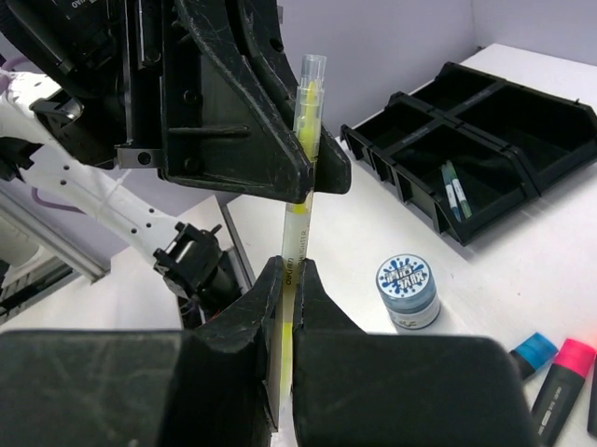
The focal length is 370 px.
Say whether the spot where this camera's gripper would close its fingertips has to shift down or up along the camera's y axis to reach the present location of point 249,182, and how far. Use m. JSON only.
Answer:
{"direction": "up", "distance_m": 0.034}

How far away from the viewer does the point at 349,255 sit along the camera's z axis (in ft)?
1.84

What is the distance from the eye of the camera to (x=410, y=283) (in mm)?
407

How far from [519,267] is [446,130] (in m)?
0.23

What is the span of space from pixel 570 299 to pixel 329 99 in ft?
1.91

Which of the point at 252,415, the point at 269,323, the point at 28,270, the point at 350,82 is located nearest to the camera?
the point at 252,415

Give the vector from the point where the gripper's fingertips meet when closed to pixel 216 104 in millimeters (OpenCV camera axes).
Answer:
(-32, -69, 6)

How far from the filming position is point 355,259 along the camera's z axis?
0.55 meters

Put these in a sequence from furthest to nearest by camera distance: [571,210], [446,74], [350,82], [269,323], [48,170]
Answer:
[350,82] → [446,74] → [571,210] → [48,170] → [269,323]

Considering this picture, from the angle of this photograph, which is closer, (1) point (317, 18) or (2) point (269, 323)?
(2) point (269, 323)

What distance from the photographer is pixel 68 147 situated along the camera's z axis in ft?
0.93

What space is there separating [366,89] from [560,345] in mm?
627

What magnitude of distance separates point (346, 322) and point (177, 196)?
2.512 feet

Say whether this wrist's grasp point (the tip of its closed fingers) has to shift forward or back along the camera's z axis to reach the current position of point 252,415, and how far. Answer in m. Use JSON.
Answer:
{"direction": "back", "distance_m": 0.086}

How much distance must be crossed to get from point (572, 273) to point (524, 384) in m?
0.15

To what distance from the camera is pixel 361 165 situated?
2.292 feet

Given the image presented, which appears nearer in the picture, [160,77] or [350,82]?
[160,77]

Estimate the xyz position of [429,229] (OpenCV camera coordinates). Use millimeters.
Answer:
(180, 13, 535)

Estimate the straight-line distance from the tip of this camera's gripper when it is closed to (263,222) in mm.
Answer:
555

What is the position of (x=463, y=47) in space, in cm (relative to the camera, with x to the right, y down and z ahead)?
(36.8, -41.0, 85.3)

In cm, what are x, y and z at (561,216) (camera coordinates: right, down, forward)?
(32.9, -0.6, 46.8)

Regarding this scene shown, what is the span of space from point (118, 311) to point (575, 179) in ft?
2.54

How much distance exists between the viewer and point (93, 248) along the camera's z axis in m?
0.78

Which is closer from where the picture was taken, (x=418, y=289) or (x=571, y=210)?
(x=418, y=289)

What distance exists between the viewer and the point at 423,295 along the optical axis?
1.310 ft

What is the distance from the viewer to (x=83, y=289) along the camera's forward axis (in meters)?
0.77

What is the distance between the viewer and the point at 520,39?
0.74 meters
